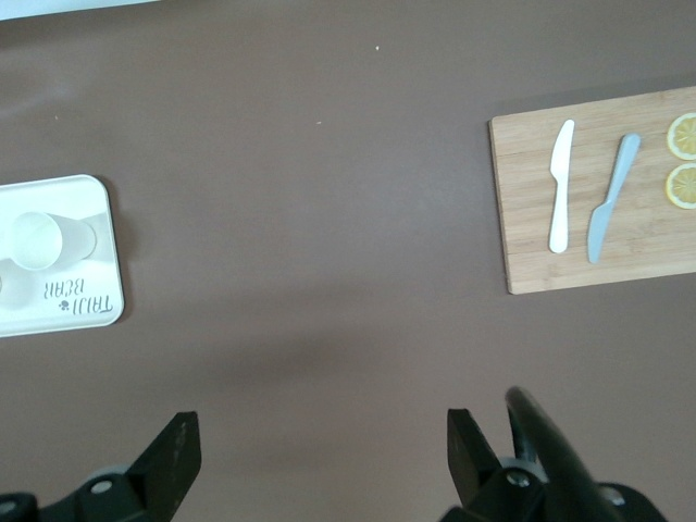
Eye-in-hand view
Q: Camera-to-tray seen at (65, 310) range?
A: 62.3 cm.
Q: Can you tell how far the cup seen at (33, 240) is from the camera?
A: 55.7 cm.
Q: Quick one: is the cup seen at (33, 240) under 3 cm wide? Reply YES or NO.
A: NO.
